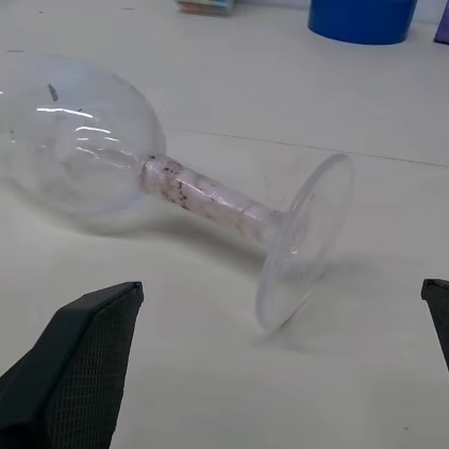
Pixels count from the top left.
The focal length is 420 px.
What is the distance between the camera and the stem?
It's roughly 7.1 in from the lens.

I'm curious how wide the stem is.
Around 0.6 in across.

